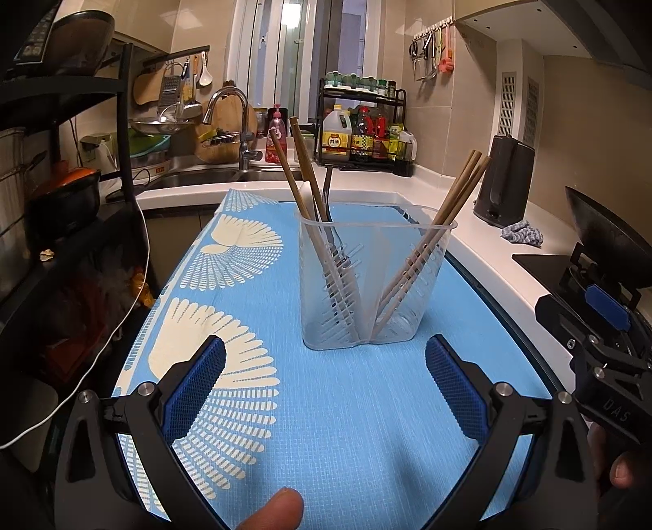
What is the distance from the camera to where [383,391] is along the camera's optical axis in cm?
22.4

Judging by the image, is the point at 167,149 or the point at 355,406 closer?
the point at 355,406

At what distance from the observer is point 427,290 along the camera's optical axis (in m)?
0.26

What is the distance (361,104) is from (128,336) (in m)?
1.31

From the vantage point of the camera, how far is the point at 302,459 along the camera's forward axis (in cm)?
16.1

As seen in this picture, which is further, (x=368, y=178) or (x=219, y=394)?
(x=368, y=178)

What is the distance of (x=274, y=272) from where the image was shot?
15.28 inches

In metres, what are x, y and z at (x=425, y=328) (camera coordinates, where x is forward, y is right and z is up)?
(0.306, 0.130, -0.083)

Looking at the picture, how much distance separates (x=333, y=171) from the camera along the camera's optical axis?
935 mm

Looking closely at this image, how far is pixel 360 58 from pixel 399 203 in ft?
3.13

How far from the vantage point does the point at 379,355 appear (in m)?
0.27

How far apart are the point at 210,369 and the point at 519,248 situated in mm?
605

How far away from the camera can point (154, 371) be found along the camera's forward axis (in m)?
0.20

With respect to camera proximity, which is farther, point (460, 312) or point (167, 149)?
point (167, 149)

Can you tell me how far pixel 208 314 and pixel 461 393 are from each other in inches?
11.69

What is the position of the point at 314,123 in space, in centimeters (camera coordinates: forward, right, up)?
(111.8, -6.2, 71.1)

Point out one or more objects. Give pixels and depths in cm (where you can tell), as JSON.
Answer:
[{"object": "blue patterned mat", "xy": [346, 407], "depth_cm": 20.9}, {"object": "white spoon", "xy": [308, 199], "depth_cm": 20.2}, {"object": "clear plastic utensil holder", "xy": [373, 281]}, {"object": "black shelf", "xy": [125, 129]}, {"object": "dark-handled fork", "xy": [327, 191]}]

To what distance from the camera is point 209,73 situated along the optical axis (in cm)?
83.2
